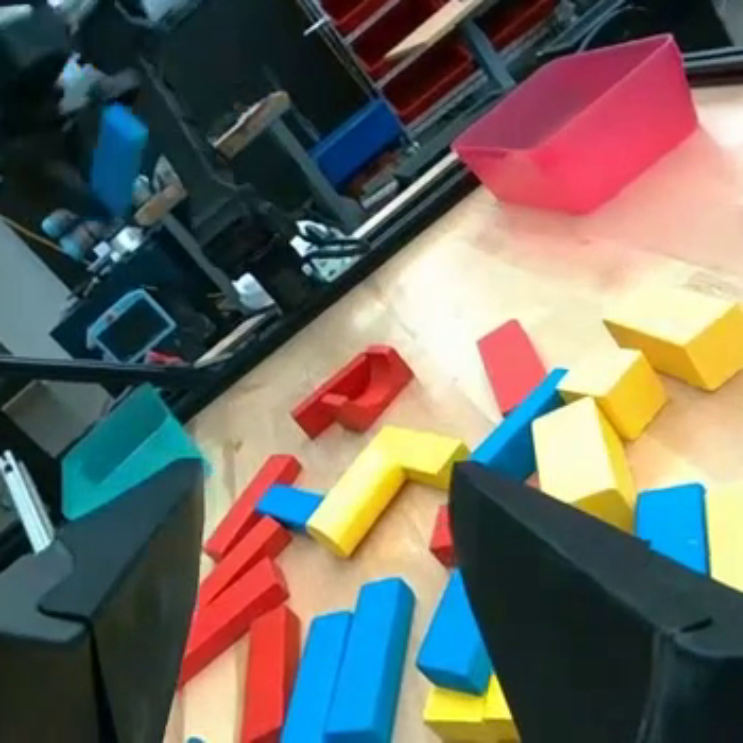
Operator: How far off are the gripper fingertips from the blue rectangular block at (671, 508)? Answer in cm. Answer in a sentence.
Robot: I'd put it at 20.1cm.
